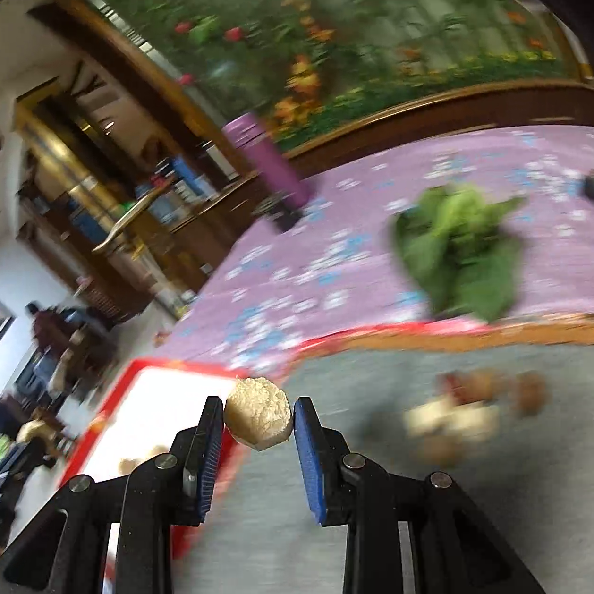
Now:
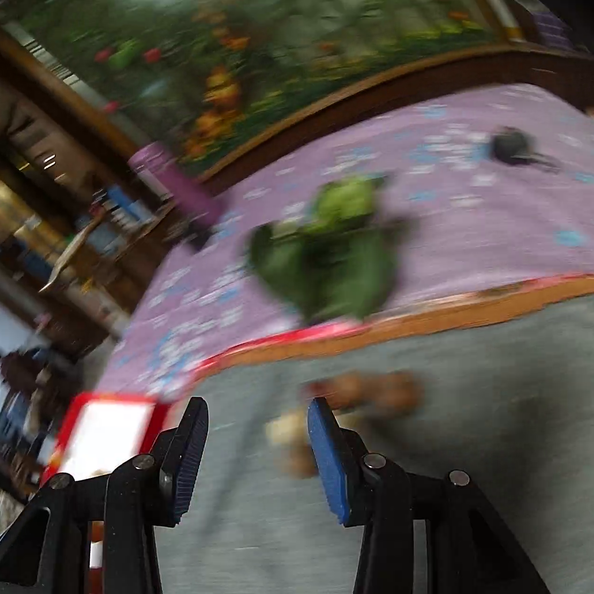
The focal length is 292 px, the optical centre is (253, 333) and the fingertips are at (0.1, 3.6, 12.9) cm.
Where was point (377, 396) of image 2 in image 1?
[506, 394]
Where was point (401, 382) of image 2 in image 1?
[527, 384]
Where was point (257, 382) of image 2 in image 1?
[381, 369]
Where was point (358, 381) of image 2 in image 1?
[489, 378]
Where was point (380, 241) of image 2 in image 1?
[514, 253]
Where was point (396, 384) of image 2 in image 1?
[523, 384]
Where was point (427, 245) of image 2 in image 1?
[536, 265]
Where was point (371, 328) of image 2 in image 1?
[500, 331]
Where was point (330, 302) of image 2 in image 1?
[456, 300]
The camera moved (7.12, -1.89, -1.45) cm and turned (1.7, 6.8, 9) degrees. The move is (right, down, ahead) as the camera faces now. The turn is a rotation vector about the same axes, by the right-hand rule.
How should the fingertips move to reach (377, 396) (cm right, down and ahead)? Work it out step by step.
In image 1: (506, 394)
Lens distortion: too large to triangulate
Depth by eye ≈ 15.0 cm
Right of the camera ≈ 6.9 cm
Down from the camera ≈ 3.5 cm
Offset = (right, down, depth) − fingertips = (6.9, 3.5, 15.0) − (0.1, 3.6, 12.9) = (6.8, -0.1, 2.1) cm
Would closing now pinch that exact spot? no
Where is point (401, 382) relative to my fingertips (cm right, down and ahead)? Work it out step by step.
In image 1: (527, 384)
Lens distortion: too large to triangulate
Depth by eye ≈ 14.6 cm
Right of the camera ≈ 8.2 cm
Down from the camera ≈ 2.8 cm
Offset = (right, down, depth) − fingertips = (8.2, 2.8, 14.6) − (0.1, 3.6, 12.9) = (8.1, -0.8, 1.7) cm
Would closing now pinch that exact spot? no
